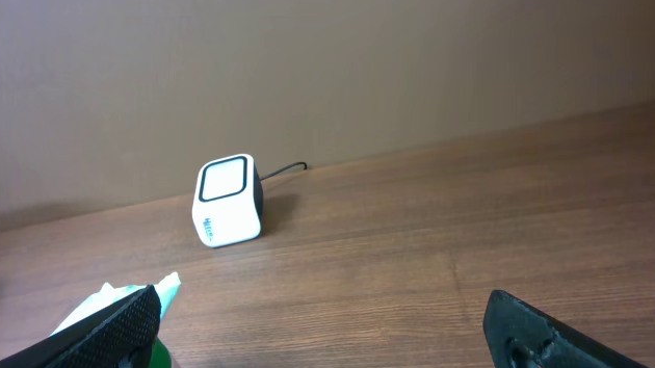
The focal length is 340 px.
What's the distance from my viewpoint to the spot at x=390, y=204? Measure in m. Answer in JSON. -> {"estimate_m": 0.468}
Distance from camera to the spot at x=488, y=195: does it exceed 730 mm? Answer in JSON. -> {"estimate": false}
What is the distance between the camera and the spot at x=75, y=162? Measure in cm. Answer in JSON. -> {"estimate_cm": 66.8}
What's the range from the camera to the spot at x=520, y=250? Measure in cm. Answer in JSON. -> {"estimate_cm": 33.8}
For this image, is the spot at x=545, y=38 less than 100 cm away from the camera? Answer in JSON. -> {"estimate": true}
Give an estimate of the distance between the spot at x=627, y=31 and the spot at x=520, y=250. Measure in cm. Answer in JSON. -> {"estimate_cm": 42.2}
